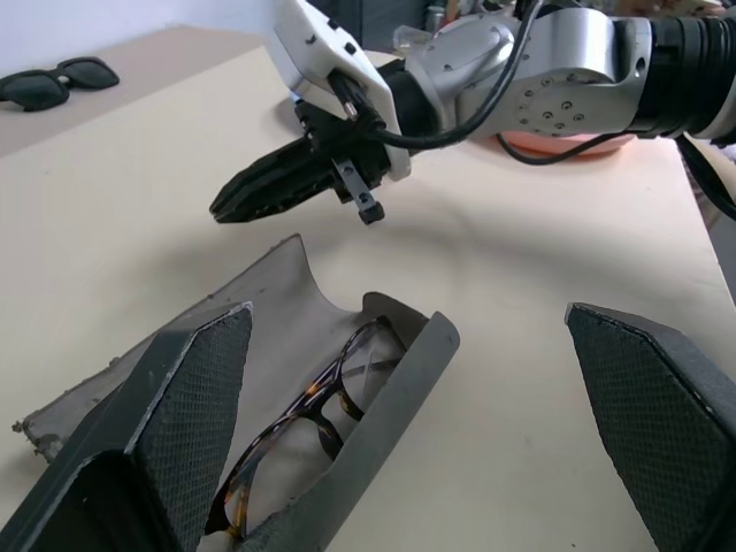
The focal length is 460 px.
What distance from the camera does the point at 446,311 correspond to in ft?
0.899

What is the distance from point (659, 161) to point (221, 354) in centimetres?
51.0

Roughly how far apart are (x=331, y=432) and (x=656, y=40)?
0.254m

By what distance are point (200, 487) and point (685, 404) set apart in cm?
7.5

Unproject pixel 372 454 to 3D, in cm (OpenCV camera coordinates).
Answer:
(0.2, 7.4, 19.0)

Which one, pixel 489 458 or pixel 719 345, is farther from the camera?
pixel 719 345

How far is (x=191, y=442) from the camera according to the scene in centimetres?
7.1

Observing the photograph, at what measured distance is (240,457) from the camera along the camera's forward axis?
0.199 meters

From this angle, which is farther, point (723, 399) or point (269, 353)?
point (269, 353)

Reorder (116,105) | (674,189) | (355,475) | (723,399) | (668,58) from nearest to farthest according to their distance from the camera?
(723,399) → (355,475) → (668,58) → (674,189) → (116,105)

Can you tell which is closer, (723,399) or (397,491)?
(723,399)

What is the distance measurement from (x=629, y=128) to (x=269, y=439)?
0.255m

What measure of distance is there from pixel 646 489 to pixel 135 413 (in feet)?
0.264

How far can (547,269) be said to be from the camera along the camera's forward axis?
1.013ft

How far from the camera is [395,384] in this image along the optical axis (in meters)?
0.199

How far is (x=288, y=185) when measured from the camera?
25.7 centimetres

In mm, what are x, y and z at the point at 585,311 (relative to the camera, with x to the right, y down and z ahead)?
(46, 7, 95)

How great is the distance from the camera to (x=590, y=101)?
24.1 centimetres

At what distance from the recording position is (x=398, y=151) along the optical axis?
24.8 cm

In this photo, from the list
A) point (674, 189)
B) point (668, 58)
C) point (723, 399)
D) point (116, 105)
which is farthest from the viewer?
point (116, 105)

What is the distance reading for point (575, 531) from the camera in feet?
0.579

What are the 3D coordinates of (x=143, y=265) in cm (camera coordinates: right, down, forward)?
(-14.5, -0.9, 29.2)

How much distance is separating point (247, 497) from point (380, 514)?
0.055 m
